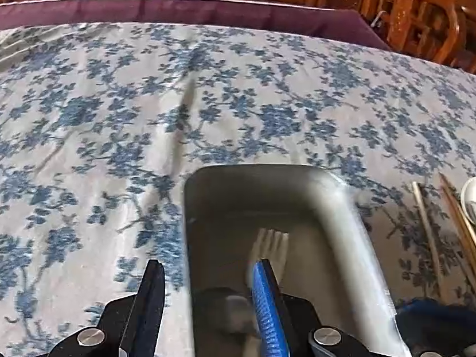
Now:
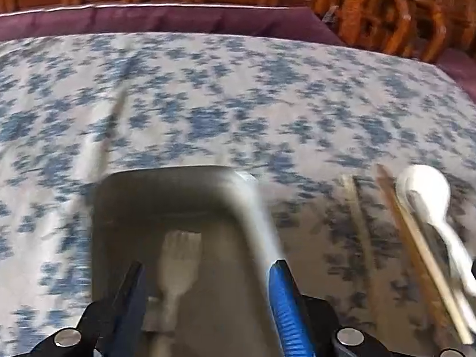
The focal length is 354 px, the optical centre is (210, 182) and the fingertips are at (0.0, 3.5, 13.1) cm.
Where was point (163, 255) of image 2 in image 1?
[251, 254]
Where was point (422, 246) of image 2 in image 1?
out of view
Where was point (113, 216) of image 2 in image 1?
[198, 212]
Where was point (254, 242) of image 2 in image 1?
[342, 246]
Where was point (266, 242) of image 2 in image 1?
[359, 246]
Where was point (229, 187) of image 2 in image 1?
[317, 188]
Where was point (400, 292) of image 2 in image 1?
[463, 299]
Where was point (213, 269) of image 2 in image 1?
[297, 271]
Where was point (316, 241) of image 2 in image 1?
[390, 246]
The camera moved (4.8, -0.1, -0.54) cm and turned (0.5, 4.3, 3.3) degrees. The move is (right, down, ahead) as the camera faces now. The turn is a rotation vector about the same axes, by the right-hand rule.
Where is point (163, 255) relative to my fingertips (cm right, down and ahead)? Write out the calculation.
Same point in image 1: (251, 254)
Lens distortion: small
With the camera's turn undone = (251, 254) rotated by (-0.5, -4.3, -3.3) degrees = (228, 255)
Shift in x = 228 - 163 = 65 px
Pixels from centre = 228 - 210 = 18 px
Depth = (focal length * move right - pixels from centre * move ahead) / shift = (354 * 4.8 - 18 * (-0.54)) / 65 = (1699.2 - (-9.72)) / 65 = 1708.92 / 65 = 26.3 cm
Right of the camera = (x - centre x) * depth / focal length = (163 - 210) * 26.3 / 354 = -3.5 cm
Down from the camera = (y - centre y) * depth / focal length = (255 - 182) * 26.3 / 354 = 5.4 cm
From the fingertips = (right, down, depth) - fingertips = (-3.5, 5.4, 26.3) - (0.0, 3.5, 13.1) = (-3.5, 1.9, 13.2) cm
If I closed now, would that point be between the fingertips? no
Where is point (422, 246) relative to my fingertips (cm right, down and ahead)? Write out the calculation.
Same point in image 1: out of view, so can't triangulate
Depth by eye ≈ 28.6 cm
Right of the camera ≈ 20.1 cm
Down from the camera ≈ 6.0 cm
From the fingertips = (right, down, depth) - fingertips = (20.1, 6.0, 28.6) - (0.0, 3.5, 13.1) = (20.1, 2.5, 15.5) cm
If I closed now, would that point be between the fingertips? no
